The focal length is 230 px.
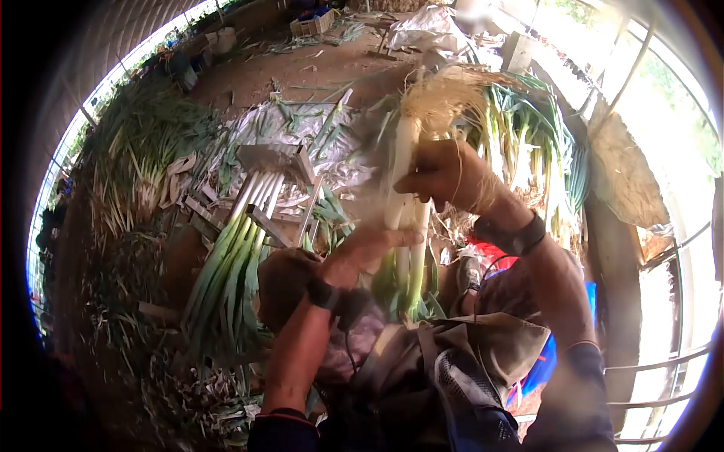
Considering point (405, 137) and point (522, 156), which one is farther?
point (522, 156)

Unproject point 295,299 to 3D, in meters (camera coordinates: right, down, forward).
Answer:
(-0.152, 0.128, 0.393)

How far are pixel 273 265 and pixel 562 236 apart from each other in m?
1.029

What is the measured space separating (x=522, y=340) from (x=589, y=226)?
101.4cm

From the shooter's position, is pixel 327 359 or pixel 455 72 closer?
pixel 455 72

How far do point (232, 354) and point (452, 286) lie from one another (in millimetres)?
807

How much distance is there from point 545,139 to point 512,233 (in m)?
0.823

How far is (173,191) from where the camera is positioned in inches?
39.67

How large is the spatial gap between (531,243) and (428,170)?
149 mm

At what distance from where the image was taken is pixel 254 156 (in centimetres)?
76.0

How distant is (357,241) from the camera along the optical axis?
317 mm

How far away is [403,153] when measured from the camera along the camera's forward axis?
0.244 metres

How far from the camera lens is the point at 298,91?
1.434m

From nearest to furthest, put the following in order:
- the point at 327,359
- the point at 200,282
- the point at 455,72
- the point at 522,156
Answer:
the point at 455,72, the point at 327,359, the point at 200,282, the point at 522,156

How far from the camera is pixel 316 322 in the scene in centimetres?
30.9

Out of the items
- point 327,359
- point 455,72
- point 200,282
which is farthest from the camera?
point 200,282

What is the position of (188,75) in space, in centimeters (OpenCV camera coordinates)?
(-215.6, -175.3, 148.3)

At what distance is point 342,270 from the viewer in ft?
1.064

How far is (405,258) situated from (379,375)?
243 millimetres

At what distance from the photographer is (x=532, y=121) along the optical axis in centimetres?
74.3

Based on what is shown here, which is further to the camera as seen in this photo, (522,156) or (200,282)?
(522,156)

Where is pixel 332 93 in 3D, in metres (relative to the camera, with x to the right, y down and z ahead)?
(-0.319, -0.955, 1.401)

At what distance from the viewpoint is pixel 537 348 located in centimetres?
35.8
